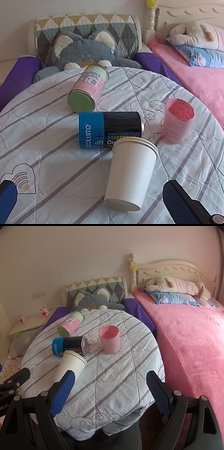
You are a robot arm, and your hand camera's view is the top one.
how wide the green-and-pink can at x=88, y=89 is? Measure in millimetres. Tell me briefly. The green-and-pink can at x=88, y=89 is approximately 64 millimetres in width.
For this image, determine the depth of the blue-and-black can at x=110, y=129. Measure in millimetres. Answer in a sentence. The range from the camera to the blue-and-black can at x=110, y=129 is 294 millimetres.
Using depth, how far is the green-and-pink can at x=88, y=89 from the blue-and-black can at x=110, y=129? Measure in millimetres. Answer in a sentence. Between the green-and-pink can at x=88, y=89 and the blue-and-black can at x=110, y=129, the distance is 117 millimetres.
Which one is more distant from the lens: the white paper cup at x=132, y=173 or the green-and-pink can at x=88, y=89? Answer in a sentence. Comparing the green-and-pink can at x=88, y=89 and the white paper cup at x=132, y=173, the more distant object is the green-and-pink can.
